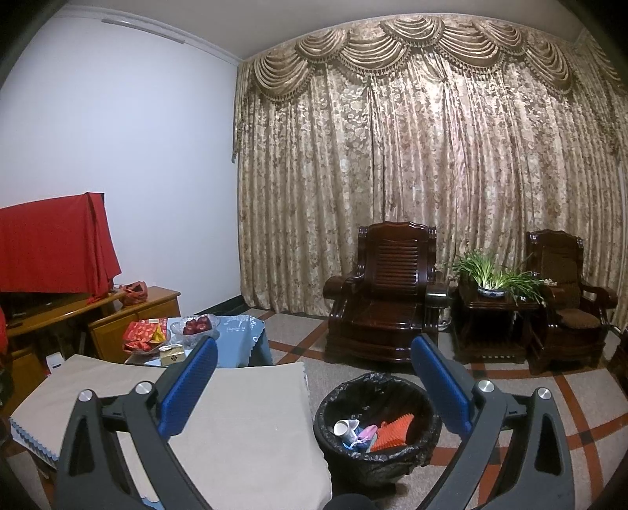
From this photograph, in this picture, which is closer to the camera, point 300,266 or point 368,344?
point 368,344

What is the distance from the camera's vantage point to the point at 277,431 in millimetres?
549

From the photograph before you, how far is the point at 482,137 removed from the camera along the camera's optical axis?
1.58 metres

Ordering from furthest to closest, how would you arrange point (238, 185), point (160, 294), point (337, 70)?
point (238, 185)
point (337, 70)
point (160, 294)

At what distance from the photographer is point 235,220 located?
2907 mm

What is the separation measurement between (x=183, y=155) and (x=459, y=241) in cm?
280.8

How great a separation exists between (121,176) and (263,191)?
163.1 centimetres

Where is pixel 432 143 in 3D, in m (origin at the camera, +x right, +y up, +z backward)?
(1.090, 1.150, -1.830)

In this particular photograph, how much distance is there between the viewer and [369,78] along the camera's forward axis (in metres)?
1.87

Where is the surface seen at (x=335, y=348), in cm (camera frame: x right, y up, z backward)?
(15.0, -58.7, -167.8)

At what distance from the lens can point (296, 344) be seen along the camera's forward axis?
6.755ft

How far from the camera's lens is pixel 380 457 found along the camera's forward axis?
1.337 ft

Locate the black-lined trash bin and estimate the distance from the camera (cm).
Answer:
[375,426], 58.9 cm

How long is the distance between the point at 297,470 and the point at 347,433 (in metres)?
0.18

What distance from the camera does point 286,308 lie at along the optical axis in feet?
9.26

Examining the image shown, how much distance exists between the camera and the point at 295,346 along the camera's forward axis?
79.13 inches

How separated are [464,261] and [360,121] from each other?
5.433ft

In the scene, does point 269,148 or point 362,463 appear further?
point 269,148
